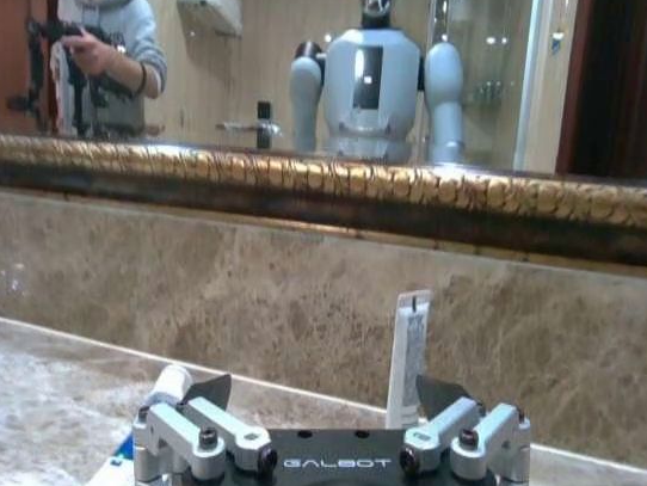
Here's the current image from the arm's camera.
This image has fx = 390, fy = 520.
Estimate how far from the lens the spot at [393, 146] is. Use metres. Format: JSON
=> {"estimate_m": 1.152}
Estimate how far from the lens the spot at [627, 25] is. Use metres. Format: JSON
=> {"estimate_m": 1.251}
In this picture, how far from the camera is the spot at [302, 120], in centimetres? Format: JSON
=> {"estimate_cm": 125.8}
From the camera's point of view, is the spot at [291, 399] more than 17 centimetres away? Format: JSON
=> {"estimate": true}
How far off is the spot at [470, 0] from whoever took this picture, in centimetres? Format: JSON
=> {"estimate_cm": 222.0}
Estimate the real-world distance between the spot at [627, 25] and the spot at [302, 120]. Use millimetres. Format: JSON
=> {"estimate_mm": 1020}
